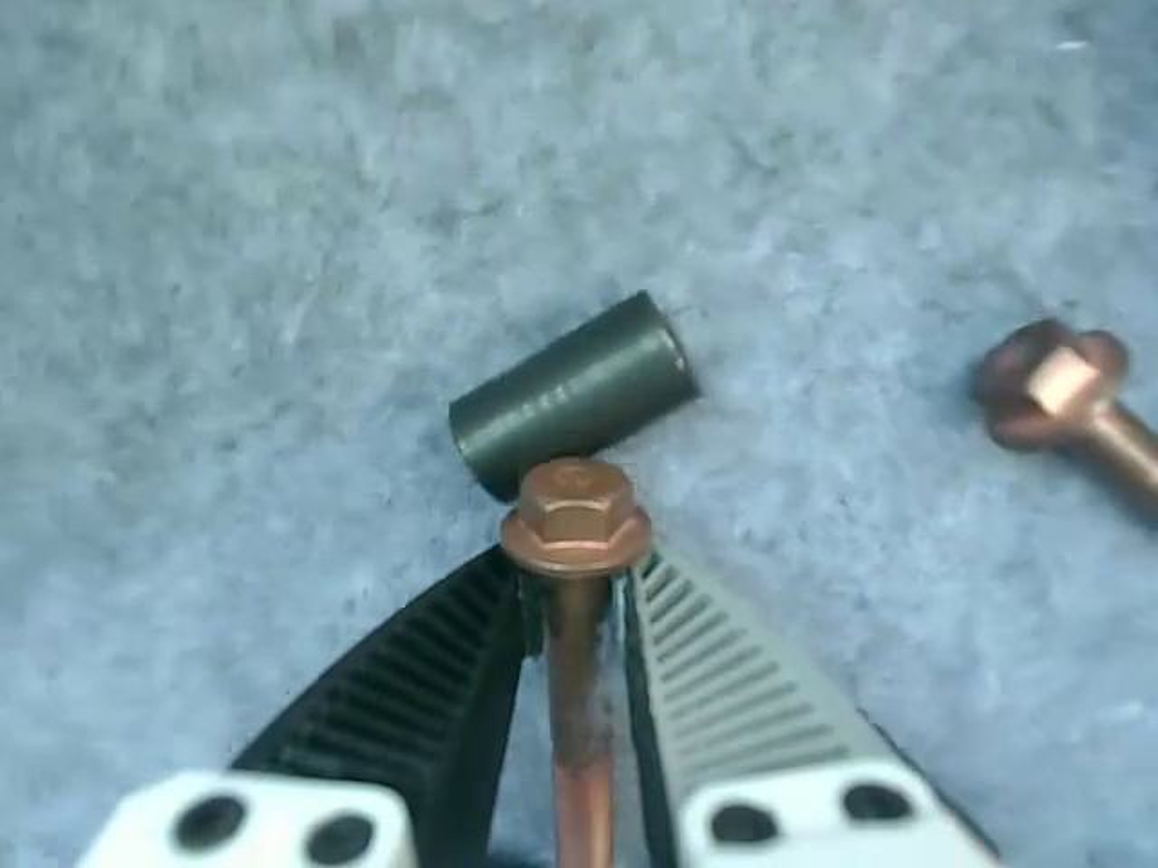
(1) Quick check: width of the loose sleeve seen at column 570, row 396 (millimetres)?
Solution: 17
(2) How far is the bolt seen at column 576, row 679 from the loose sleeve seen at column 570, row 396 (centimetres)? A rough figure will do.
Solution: 4
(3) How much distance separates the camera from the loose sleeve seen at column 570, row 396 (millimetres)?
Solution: 116
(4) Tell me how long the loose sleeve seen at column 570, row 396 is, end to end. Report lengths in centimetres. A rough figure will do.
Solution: 4
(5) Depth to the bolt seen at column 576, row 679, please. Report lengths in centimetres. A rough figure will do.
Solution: 12
